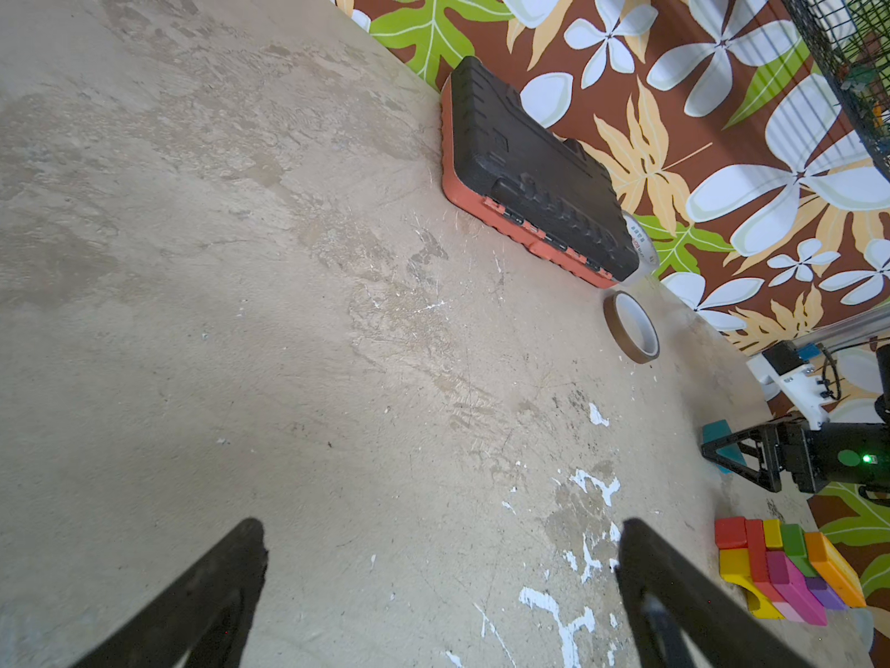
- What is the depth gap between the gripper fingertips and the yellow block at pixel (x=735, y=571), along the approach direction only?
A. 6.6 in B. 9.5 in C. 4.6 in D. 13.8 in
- A
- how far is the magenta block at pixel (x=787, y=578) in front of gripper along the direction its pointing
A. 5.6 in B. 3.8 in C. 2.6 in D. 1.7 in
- A
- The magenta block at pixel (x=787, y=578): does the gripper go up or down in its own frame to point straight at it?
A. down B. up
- A
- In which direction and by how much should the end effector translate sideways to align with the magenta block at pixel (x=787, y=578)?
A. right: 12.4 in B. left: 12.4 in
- A
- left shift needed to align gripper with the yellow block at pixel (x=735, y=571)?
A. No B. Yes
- A
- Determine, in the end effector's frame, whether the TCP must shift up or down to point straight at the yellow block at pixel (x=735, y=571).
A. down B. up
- A
